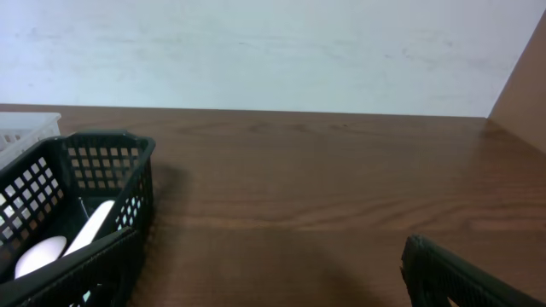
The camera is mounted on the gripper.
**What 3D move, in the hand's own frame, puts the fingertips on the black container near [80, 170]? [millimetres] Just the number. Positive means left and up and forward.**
+238, -91, +228

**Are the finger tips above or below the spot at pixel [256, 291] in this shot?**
above

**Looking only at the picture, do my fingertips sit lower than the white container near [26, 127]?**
yes

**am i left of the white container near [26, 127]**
no

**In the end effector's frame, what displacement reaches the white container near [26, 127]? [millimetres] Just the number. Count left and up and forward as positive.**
+323, -48, +267

